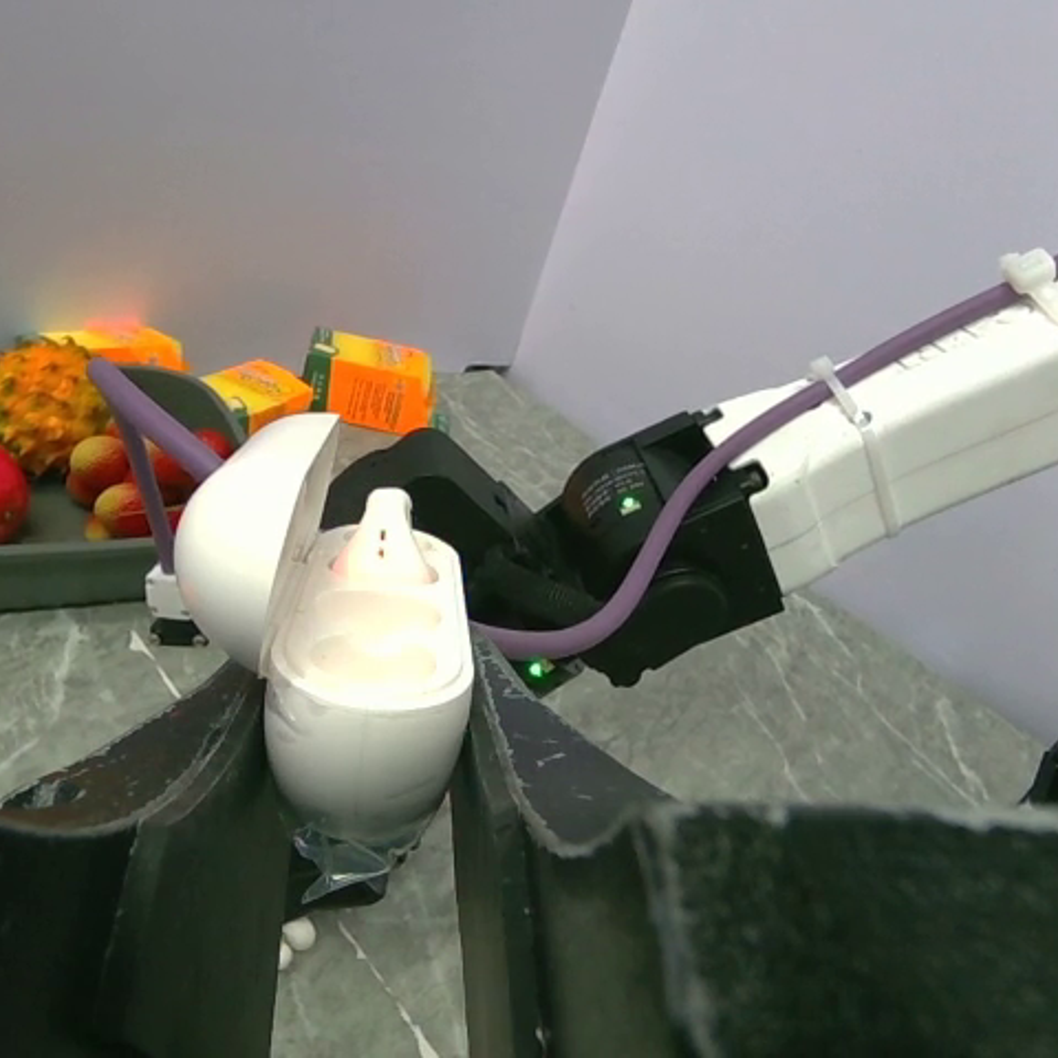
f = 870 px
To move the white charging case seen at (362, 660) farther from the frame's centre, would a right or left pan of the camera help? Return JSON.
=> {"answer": "right"}
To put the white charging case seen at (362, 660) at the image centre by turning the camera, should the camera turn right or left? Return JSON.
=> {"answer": "left"}
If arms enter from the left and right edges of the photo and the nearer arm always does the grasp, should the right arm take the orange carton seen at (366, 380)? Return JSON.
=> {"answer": "no"}
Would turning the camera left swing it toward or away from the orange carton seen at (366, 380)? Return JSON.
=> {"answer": "toward"}
